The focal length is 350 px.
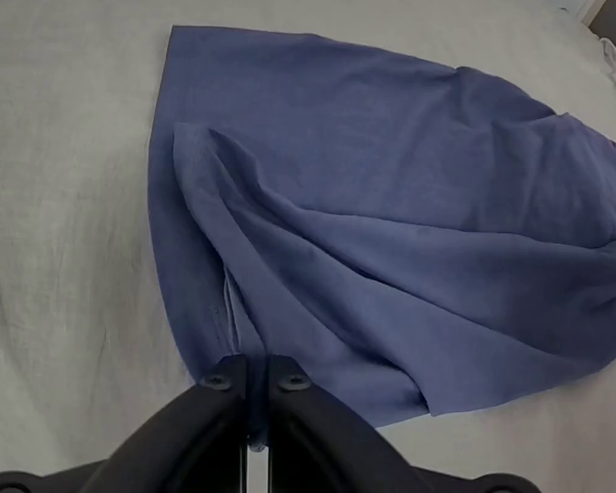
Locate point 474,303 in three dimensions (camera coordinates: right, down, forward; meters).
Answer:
(0.114, 0.041, 0.220)

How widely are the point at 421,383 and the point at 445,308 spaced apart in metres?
0.051

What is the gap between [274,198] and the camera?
196 mm

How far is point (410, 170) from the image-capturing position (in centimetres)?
24.4

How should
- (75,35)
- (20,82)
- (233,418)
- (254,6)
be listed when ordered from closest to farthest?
(233,418)
(20,82)
(75,35)
(254,6)

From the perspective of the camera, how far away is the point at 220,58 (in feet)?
0.797

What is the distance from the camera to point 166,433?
6.7 centimetres

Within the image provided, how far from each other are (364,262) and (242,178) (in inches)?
3.44

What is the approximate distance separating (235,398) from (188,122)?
18.9cm

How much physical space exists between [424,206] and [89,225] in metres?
0.218

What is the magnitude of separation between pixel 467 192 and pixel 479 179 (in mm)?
25

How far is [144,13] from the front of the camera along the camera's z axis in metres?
0.255

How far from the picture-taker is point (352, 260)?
20.0cm

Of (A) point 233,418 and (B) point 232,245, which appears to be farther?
(B) point 232,245

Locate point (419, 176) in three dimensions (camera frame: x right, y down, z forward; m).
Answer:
(0.083, -0.050, 0.245)

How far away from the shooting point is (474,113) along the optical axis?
0.294 meters

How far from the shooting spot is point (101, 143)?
193mm

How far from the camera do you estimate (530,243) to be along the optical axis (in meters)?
0.237

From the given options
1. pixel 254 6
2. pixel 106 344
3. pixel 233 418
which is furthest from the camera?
pixel 254 6

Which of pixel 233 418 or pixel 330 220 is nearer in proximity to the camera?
pixel 233 418

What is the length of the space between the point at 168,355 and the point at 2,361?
0.097 metres

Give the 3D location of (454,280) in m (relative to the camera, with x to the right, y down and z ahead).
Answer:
(0.097, 0.024, 0.219)

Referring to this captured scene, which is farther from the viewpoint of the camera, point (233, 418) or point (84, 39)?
point (84, 39)
